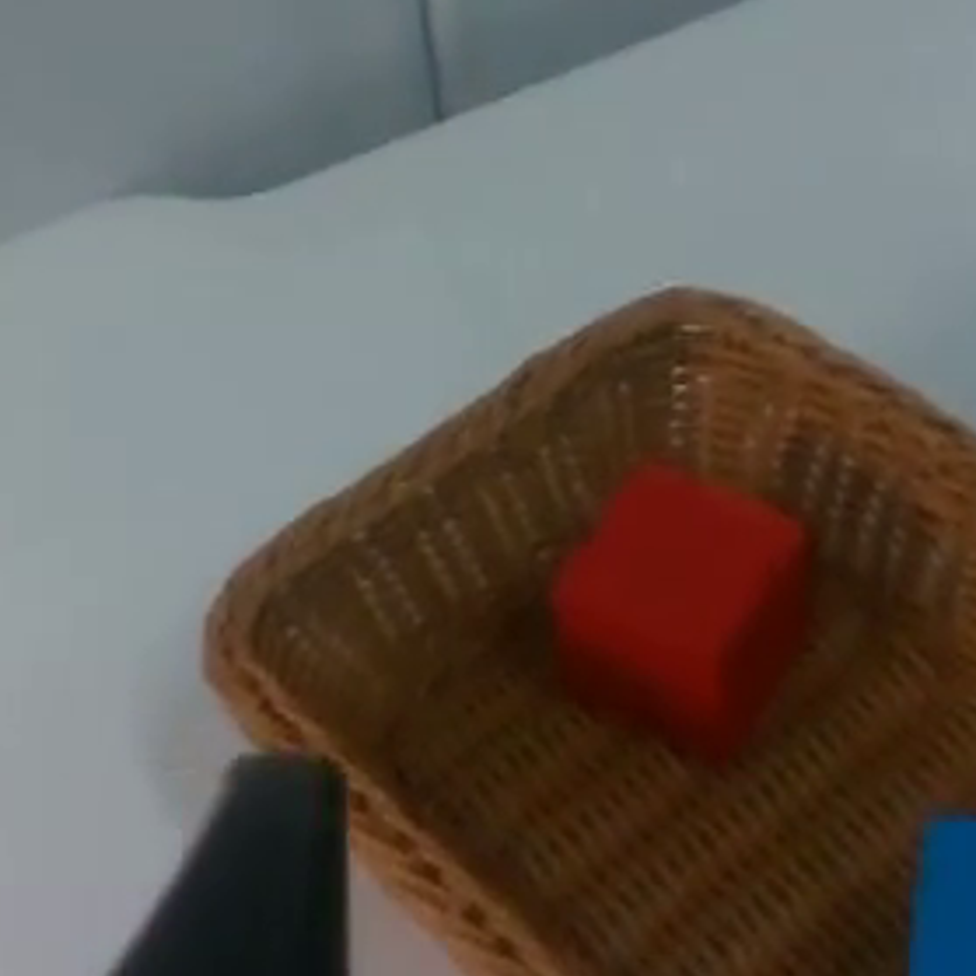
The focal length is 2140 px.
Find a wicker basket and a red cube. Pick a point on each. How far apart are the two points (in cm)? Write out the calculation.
Wicker basket: pixel (694, 932), depth ≈ 53.4 cm
Red cube: pixel (680, 610), depth ≈ 54.3 cm
Difference across the image ≈ 7.8 cm
Depth difference = 54.3 − 53.4 = 0.9 cm
Straight-line distance = √(difference across the image² + depth difference²) = √(7.8² + 0.9²) = 7.9 cm
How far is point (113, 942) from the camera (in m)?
0.56
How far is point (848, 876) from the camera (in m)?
0.54
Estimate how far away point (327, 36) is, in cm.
79.2
